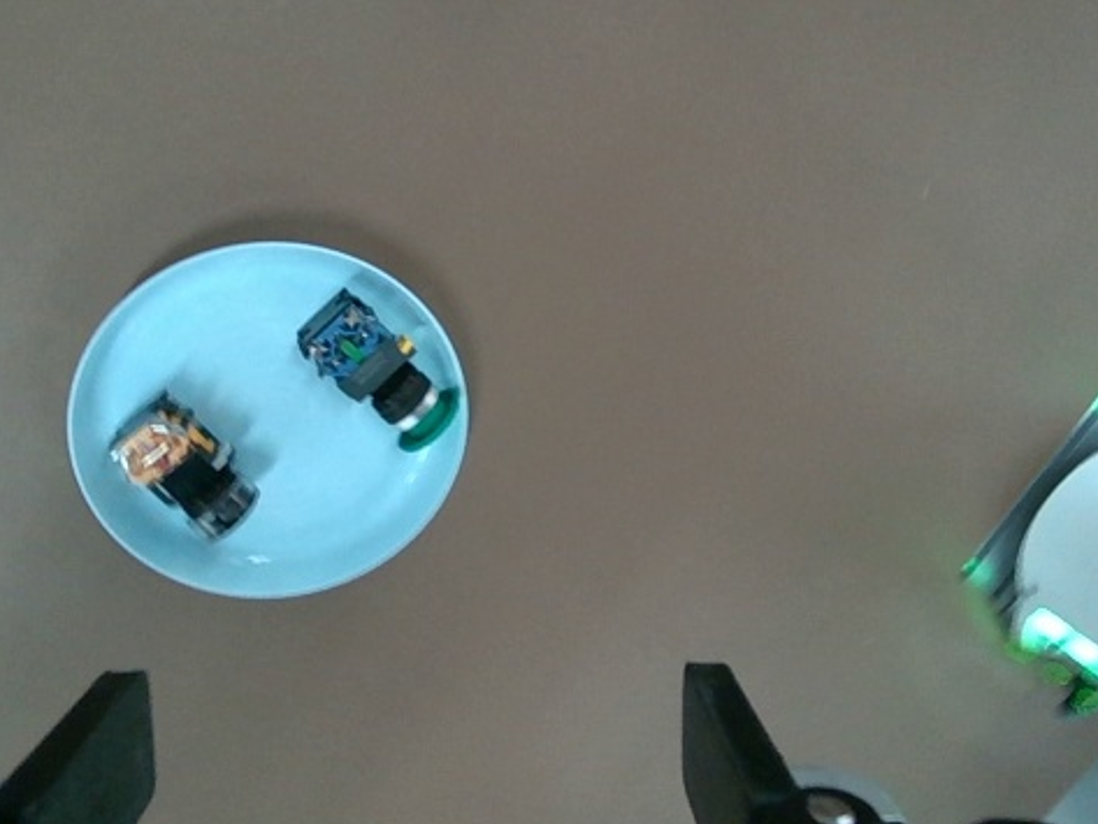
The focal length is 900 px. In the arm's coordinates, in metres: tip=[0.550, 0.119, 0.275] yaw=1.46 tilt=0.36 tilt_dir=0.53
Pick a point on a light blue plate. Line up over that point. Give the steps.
Light blue plate: at (205, 333)
Going straight down, the gripper lands at: (324, 268)
Offset right in the image ~ -0.057 m
Offset up in the image ~ -0.028 m
Image right, in the arm's axes = (cos(yaw), sin(yaw)) = (cos(1.46), sin(1.46)) = (0.111, 0.994)
Image up, in the arm's axes = (-sin(yaw), cos(yaw)) = (-0.994, 0.111)
Move = offset right * image right + offset up * image up = -0.057 * (0.111, 0.994) + (-0.028) * (-0.994, 0.111) = (0.022, -0.060) m
New position = tip + move = (0.550, 0.119) + (0.022, -0.060) = (0.572, 0.059) m
Length of the move = sqrt(0.022**2 + (-0.060)**2) = 0.064 m
Lined up before moving (within 0.02 m)? 0.064 >= 0.02, so no
